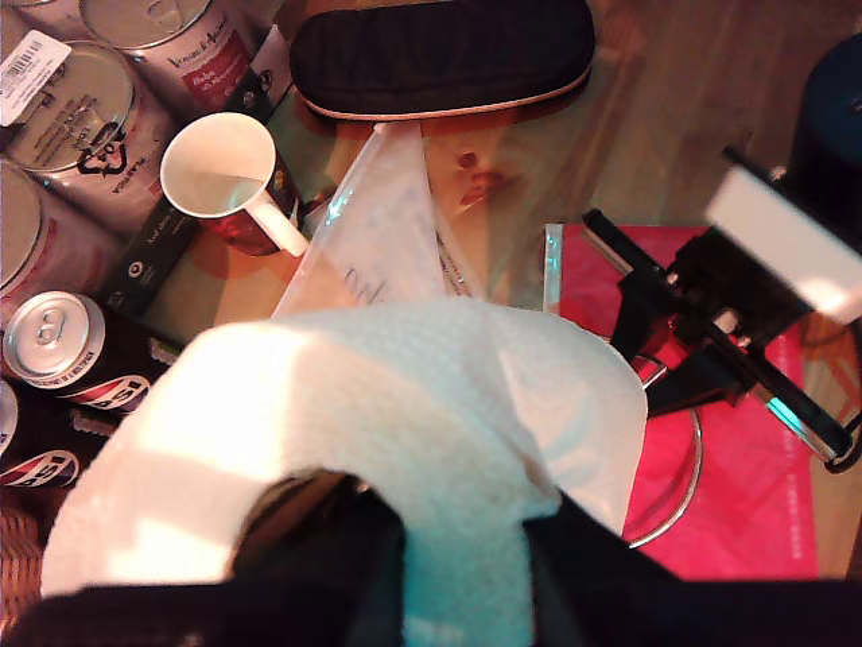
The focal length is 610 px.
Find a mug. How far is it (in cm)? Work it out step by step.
Position in the image: (225, 175)
Endpoints: (190, 215), (286, 169)
Size in pixels = √((286 − 190)² + (215 − 169)²) = 106 px
Real size ≈ 7.4 cm
Distance from the camera = focal length × real size / size in pixels = 610 × 7.4 / 106 = 42.6 cm
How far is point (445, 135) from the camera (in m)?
0.503
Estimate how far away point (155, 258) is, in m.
0.475
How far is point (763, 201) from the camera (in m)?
0.233
